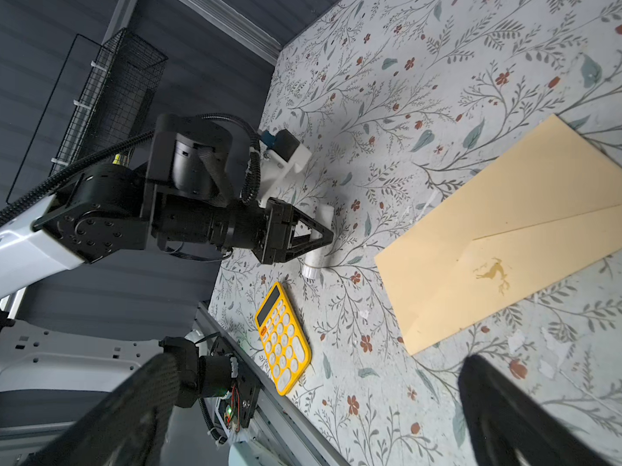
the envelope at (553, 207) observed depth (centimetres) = 23.0
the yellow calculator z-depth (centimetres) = 42.3
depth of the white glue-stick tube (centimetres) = 41.4
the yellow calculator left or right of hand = left
